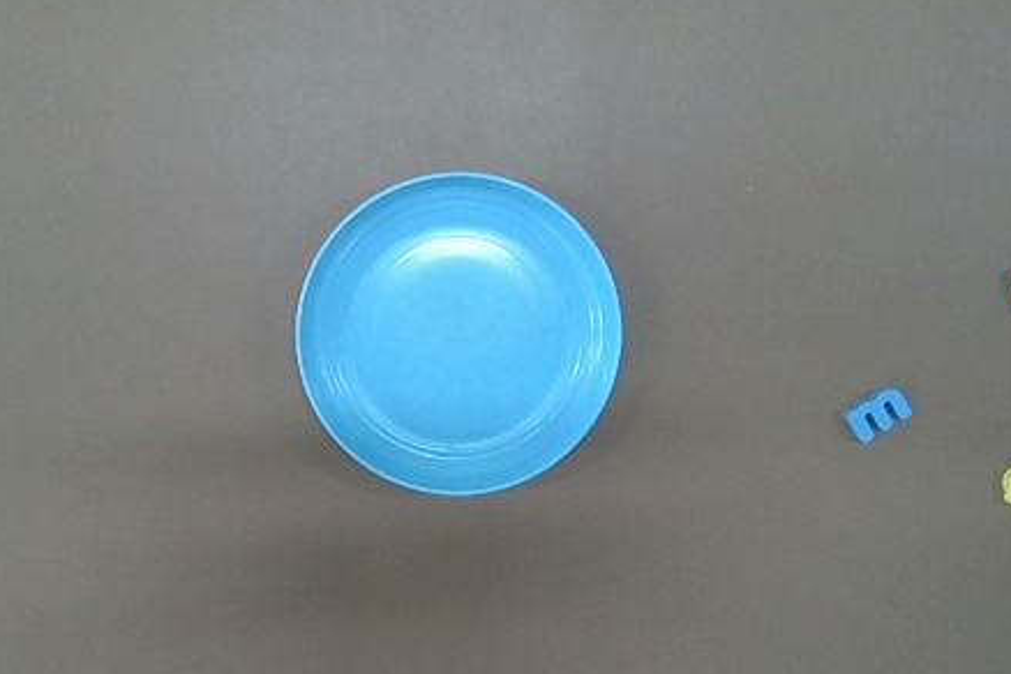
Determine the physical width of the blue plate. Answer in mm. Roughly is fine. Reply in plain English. 195 mm
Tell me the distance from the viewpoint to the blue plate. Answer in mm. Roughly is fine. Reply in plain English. The depth is 557 mm.
